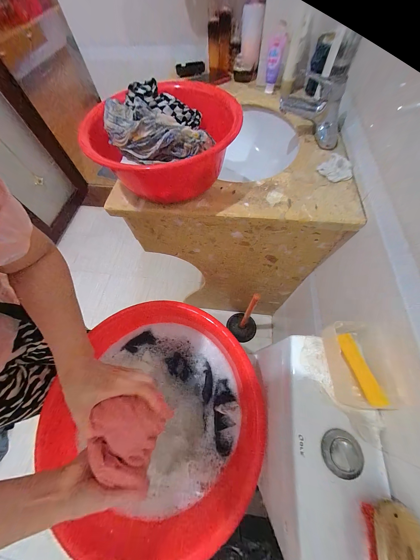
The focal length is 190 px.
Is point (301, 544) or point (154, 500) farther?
point (154, 500)

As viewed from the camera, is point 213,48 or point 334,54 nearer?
point 334,54

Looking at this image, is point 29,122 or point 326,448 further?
point 29,122

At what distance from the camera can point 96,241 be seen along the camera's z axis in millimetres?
1824

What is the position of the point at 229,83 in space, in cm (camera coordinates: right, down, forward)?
(7.0, -71.1, 69.8)

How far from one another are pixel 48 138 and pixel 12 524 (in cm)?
184.5

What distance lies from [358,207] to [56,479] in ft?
2.273

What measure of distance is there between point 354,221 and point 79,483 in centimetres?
64.0

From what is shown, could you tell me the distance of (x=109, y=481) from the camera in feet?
0.864

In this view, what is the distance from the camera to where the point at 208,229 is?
1.664 feet

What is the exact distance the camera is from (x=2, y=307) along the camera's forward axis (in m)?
0.386

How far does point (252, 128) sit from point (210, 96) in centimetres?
23.3

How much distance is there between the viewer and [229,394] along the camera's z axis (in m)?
0.527

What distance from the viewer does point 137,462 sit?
263 mm

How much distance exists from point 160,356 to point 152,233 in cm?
36.8

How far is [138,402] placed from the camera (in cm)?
26.3

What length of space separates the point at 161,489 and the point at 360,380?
508 millimetres

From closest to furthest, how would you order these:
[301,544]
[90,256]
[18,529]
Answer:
[18,529]
[301,544]
[90,256]

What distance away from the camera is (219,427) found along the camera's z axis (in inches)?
19.51

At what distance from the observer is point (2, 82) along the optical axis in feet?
3.360

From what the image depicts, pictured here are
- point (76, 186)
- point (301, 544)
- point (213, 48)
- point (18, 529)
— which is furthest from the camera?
point (76, 186)

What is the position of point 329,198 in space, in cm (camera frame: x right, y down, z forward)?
(26.1, -17.8, 42.3)

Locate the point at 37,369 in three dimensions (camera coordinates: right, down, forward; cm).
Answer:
(-48.5, 25.2, 54.4)
